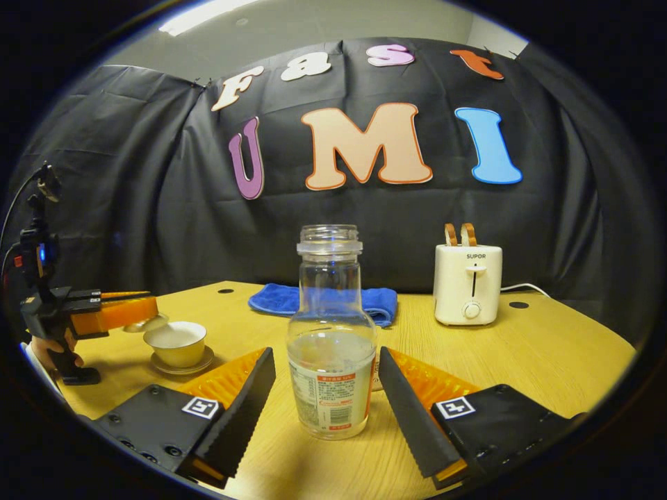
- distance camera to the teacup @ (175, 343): 0.20 m.
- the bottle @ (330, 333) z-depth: 0.11 m.
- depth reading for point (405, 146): 0.54 m.
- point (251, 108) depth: 0.73 m.
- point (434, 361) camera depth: 0.25 m.
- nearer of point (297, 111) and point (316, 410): Point (316, 410).
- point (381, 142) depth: 0.56 m.
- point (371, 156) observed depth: 0.58 m.
